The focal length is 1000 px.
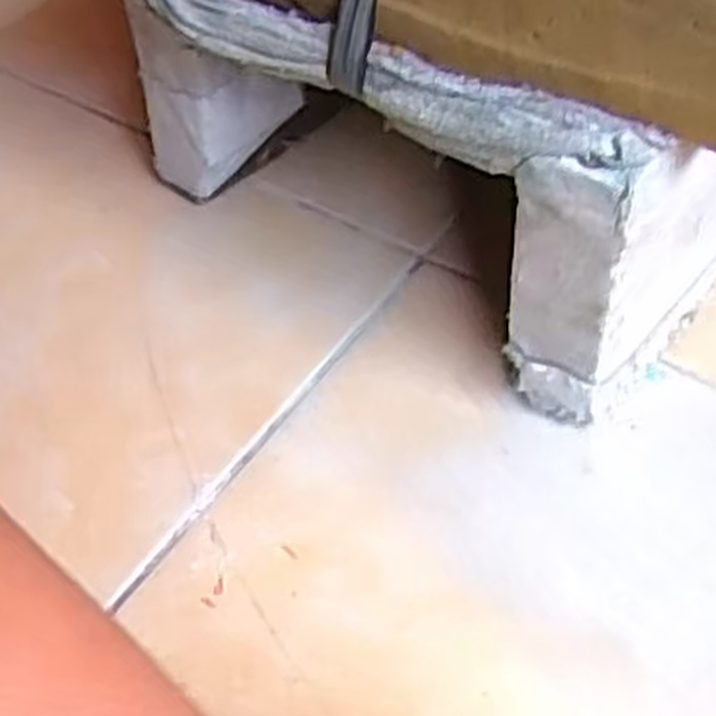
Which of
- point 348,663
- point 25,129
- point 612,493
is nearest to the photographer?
point 348,663

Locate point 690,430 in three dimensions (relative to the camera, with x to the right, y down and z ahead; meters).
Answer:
(0.165, 0.035, 0.499)

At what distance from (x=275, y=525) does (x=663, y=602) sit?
0.174m

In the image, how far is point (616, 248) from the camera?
0.399 metres

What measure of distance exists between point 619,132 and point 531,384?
0.475ft

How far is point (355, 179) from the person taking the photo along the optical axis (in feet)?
2.023

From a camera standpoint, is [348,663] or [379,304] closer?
[348,663]

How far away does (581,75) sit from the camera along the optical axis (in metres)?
0.392

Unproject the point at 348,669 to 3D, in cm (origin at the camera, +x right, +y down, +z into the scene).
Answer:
(-0.4, 12.9, 42.0)

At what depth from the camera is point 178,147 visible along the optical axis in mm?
579

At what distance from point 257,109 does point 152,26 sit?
91 millimetres

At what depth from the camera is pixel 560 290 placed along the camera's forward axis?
43.8cm

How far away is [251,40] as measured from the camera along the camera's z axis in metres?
0.463

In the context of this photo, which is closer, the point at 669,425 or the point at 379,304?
the point at 669,425

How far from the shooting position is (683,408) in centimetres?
50.5

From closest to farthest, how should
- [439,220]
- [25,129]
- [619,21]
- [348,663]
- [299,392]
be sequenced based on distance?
[619,21]
[348,663]
[299,392]
[439,220]
[25,129]

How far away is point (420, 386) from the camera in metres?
0.523

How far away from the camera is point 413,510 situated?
1.538 feet

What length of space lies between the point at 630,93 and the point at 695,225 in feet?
0.350

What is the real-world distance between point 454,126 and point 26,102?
0.423 metres

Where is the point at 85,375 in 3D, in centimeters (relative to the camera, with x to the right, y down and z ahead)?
(-14.4, 0.9, 53.0)

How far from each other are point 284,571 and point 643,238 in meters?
0.210

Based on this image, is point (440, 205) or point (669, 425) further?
point (440, 205)
